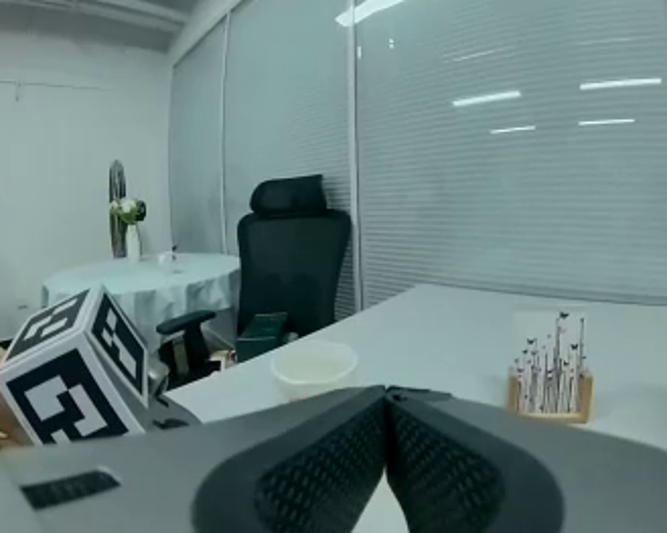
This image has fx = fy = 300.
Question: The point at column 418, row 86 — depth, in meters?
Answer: About 0.900 meters.

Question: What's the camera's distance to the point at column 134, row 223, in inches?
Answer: Looks like 73.1 inches.

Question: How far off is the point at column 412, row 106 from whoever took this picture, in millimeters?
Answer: Its depth is about 933 millimeters.

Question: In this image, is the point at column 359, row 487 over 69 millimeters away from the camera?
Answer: Yes.

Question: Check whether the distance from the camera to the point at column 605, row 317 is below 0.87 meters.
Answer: Yes.

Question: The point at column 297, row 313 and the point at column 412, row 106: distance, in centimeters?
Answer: Somewhere around 89.6 centimeters.

